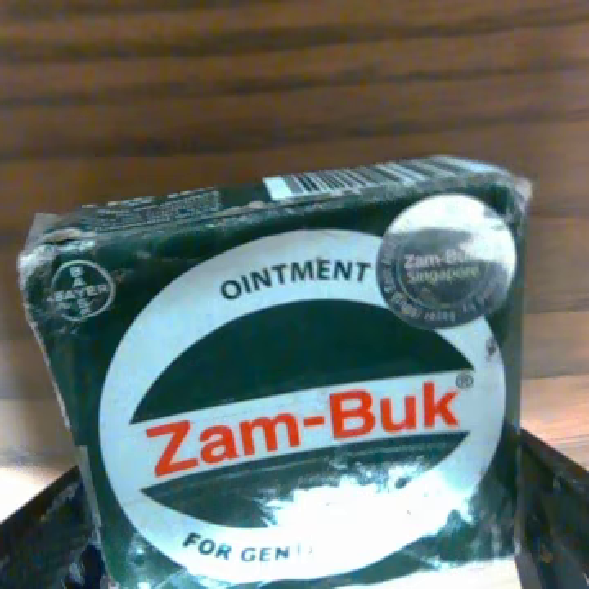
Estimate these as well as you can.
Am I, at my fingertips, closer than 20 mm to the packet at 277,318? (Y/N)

N

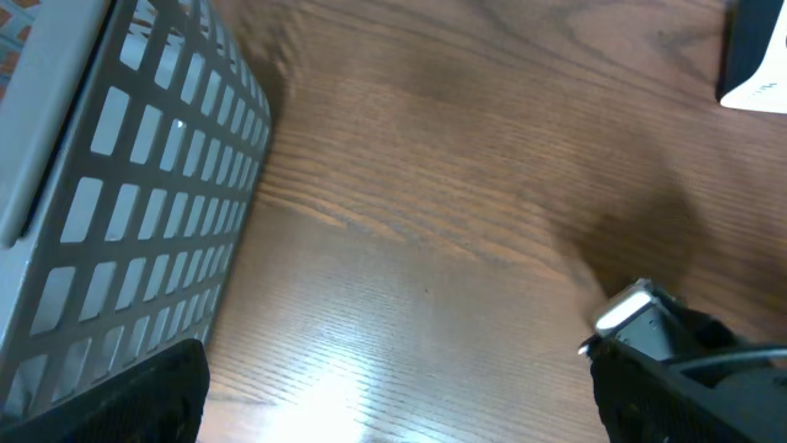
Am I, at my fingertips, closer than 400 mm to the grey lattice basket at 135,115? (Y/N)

Y

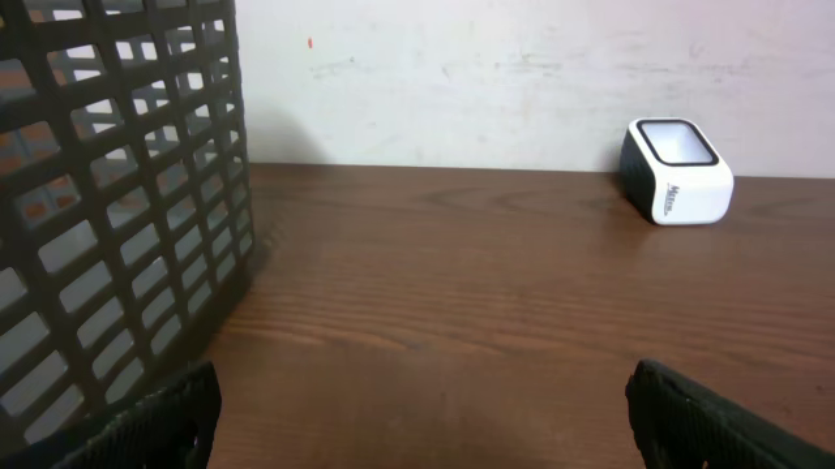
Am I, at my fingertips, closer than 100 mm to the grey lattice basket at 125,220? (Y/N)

N

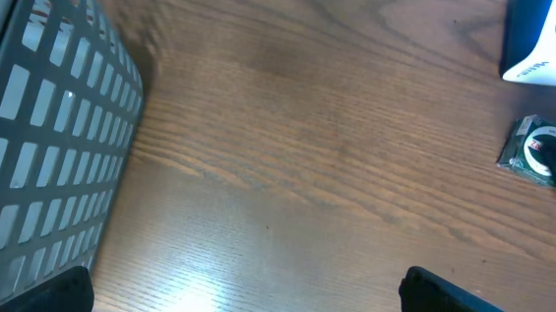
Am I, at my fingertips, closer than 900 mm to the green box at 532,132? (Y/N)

Y

